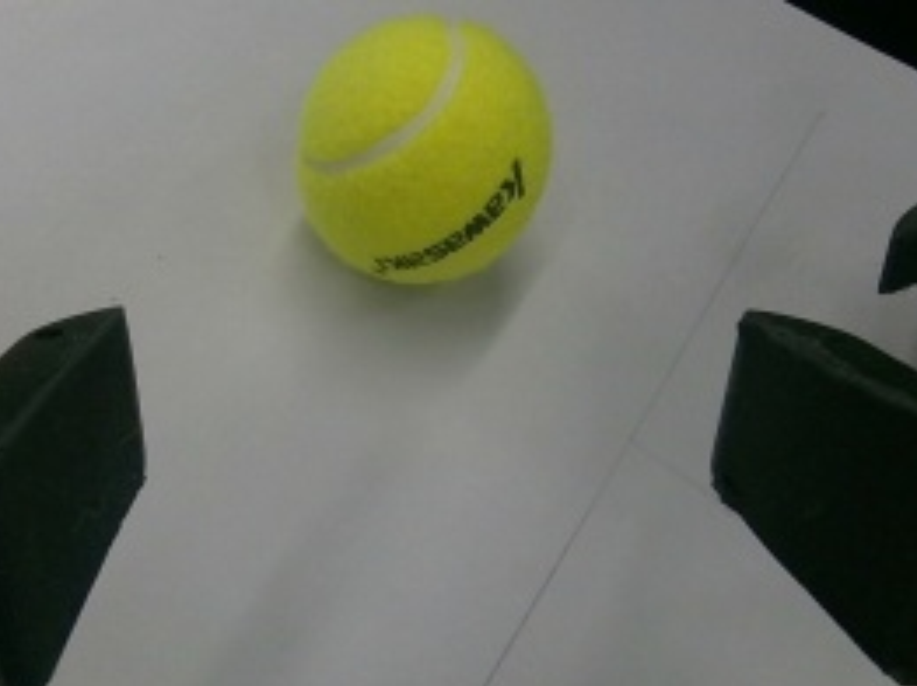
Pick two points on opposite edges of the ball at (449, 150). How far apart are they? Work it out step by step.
Physical size ≈ 6.2 cm
Endpoints: (299, 150), (551, 150)
Size in pixels = 551 - 299 = 252 px
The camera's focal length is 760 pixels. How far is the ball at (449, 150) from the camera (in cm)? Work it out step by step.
Depth = focal length * physical size / size in pixels = 760 * 6.2 / 252 = 18.7 cm
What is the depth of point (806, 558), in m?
0.089
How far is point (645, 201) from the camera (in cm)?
25.9
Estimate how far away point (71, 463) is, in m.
0.084
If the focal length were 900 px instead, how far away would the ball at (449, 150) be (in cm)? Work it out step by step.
Depth = focal length * physical size / size in pixels = 900 * 6.2 / 252 = 22.1 cm
